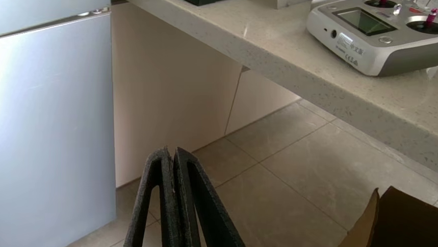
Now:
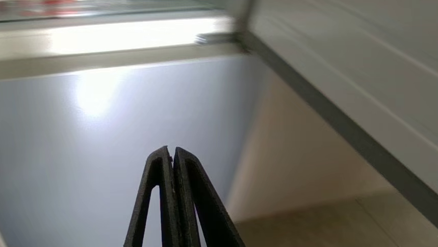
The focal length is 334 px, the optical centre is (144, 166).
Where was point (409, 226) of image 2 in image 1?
[268, 149]
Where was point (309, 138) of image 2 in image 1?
[169, 90]
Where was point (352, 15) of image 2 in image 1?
out of view
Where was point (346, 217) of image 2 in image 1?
[222, 154]
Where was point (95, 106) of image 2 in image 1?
out of view
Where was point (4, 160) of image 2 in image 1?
out of view
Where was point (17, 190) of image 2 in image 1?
out of view
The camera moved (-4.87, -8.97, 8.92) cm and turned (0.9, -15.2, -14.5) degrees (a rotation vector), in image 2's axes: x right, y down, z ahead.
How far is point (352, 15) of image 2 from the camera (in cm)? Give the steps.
In image 1: out of view, so can't triangulate
Depth by eye ≈ 39.0 cm
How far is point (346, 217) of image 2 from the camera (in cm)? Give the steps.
In image 1: (222, 154)
Lens distortion: small
Without the rotation = (222, 154) rotated by (-0.9, 15.2, 14.5) degrees = (323, 192)
Disparity in y = 192 − 217 = -25 px
Pixels from centre = 192 − 166 = 26 px
Depth = (focal length × move down − pixels from centre × move ahead) ÷ disparity = (334 × (-8.97) − 26 × 8.92) ÷ (-25) = (-2995.98 − 231.92) ÷ (-25) = -3227.9 ÷ (-25) = 129.1 cm
